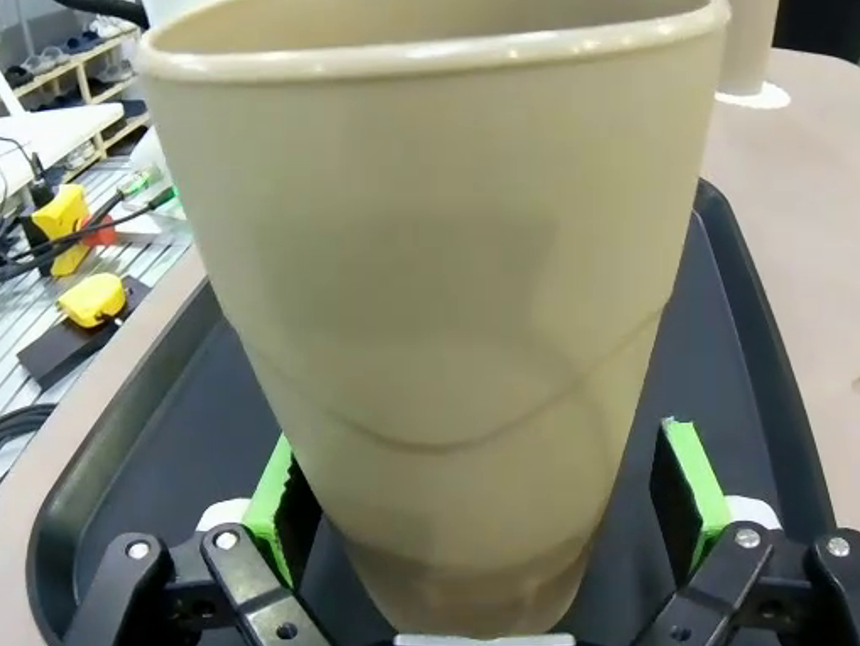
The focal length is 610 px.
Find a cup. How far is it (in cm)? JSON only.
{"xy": [433, 161], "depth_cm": 5.3}
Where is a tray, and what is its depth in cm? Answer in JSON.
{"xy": [186, 440], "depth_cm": 21.4}
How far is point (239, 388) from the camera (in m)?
0.238
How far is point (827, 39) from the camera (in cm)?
124.8
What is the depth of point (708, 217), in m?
0.327
